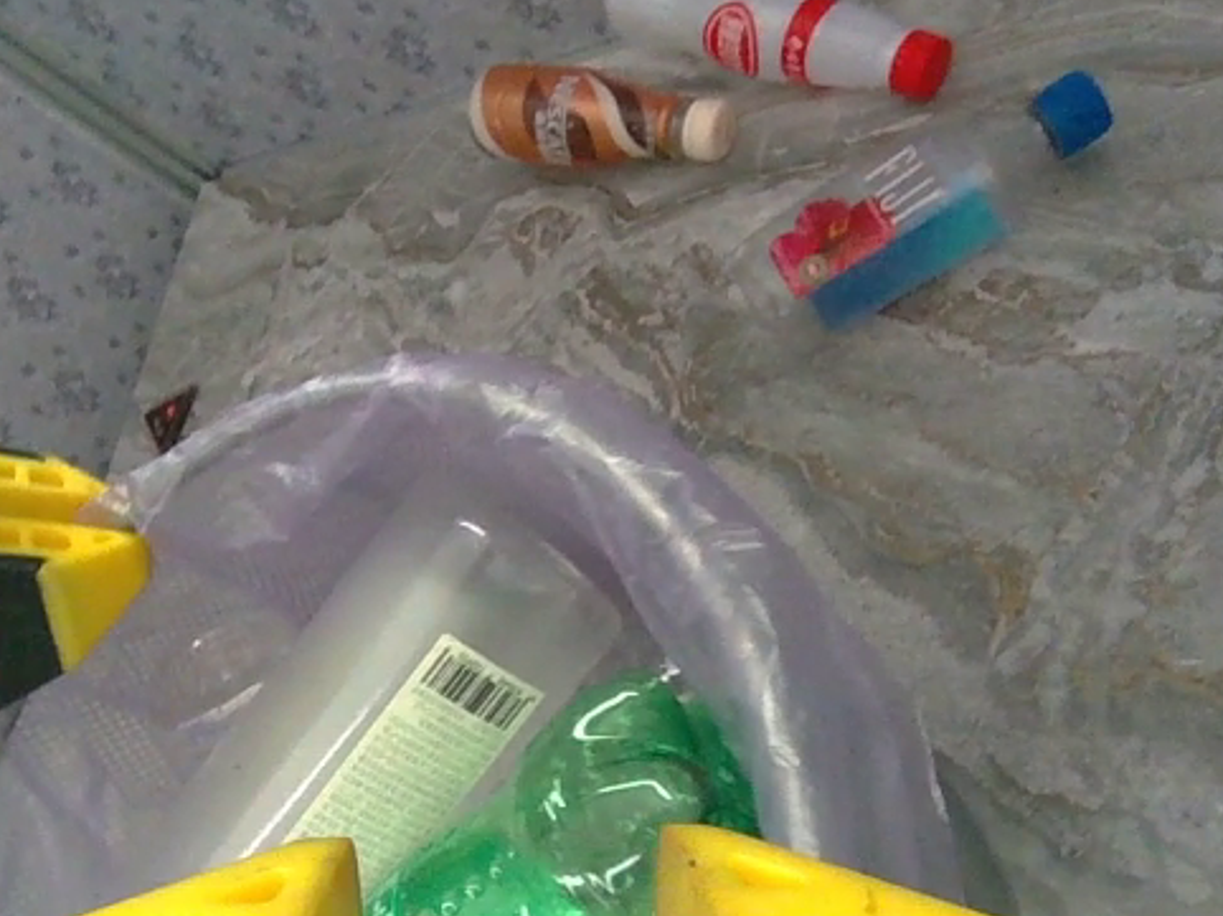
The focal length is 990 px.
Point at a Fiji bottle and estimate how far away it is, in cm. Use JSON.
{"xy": [904, 227], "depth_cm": 42.6}
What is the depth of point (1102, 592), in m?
0.381
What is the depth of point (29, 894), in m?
0.282
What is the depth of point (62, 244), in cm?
87.1
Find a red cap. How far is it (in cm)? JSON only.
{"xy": [919, 64], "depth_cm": 47.8}
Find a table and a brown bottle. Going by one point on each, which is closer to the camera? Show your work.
Table: at (1105, 529), depth: about 38.8 cm
Brown bottle: at (584, 117), depth: about 57.3 cm
Compare the depths: 38.8 < 57.3
Closer to the camera: table
